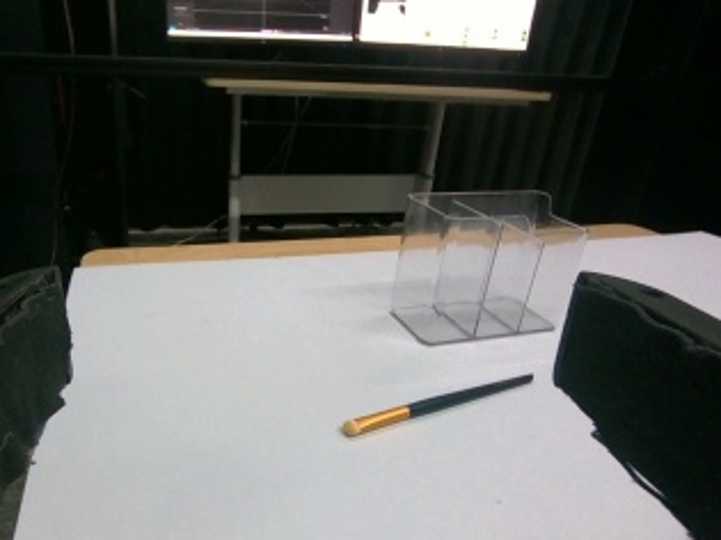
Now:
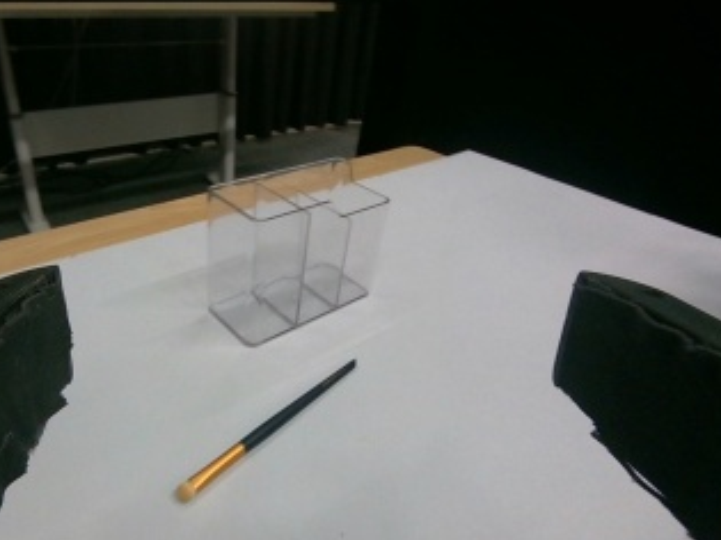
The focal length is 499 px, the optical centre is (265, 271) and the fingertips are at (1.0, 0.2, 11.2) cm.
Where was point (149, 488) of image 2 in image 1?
[319, 421]
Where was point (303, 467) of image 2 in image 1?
[465, 442]
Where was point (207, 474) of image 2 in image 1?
[372, 420]
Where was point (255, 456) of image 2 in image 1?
[419, 422]
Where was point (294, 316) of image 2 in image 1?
[472, 331]
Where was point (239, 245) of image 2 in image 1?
[424, 272]
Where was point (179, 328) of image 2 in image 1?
[361, 320]
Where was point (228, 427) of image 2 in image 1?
[397, 396]
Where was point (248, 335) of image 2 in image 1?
[425, 336]
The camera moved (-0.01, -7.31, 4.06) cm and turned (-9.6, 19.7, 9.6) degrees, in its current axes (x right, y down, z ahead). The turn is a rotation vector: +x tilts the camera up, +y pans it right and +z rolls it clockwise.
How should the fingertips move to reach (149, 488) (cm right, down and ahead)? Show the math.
In image 1: (319, 421)
Lens distortion: small
With the camera's turn undone = (319, 421) rotated by (9.6, -19.7, -9.6) degrees = (164, 338)
Disparity in y = 338 - 488 = -150 px
Pixels from centre = 338 - 271 = 67 px
Depth = (focal length × move down - pixels from centre × move ahead) / disparity = (499 × (-7.31) - 67 × 4.06) / (-150) = (-3647.69 - 272.02) / (-150) = -3919.71 / (-150) = 26.1 cm
Right of the camera ≈ -6.1 cm
Down from the camera ≈ 11.5 cm
From the fingertips = (right, down, depth) - fingertips = (-6.1, 11.5, 26.1) - (1.0, 0.2, 11.2) = (-7.1, 11.3, 14.9) cm
Between the fingers? no
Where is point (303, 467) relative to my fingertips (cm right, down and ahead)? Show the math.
In image 1: (465, 442)
Lens distortion: small
With the camera's turn undone = (465, 442) rotated by (9.6, -19.7, -9.6) degrees = (296, 325)
Disparity in y = 325 - 467 = -142 px
Pixels from centre = 325 - 271 = 54 px
Depth = (focal length × move down - pixels from centre × move ahead) / disparity = (499 × (-7.31) - 54 × 4.06) / (-142) = (-3647.69 - 219.24) / (-142) = -3866.93 / (-142) = 27.2 cm
Right of the camera = (x - centre x) × depth / focal length = (303 - 265) × 27.2 / 499 = 2.1 cm
Down from the camera = (y - centre y) × depth / focal length = (467 - 271) × 27.2 / 499 = 10.7 cm
From the fingertips = (right, down, depth) - fingertips = (2.1, 10.7, 27.2) - (1.0, 0.2, 11.2) = (1.1, 10.5, 16.0) cm
Between the fingers? no
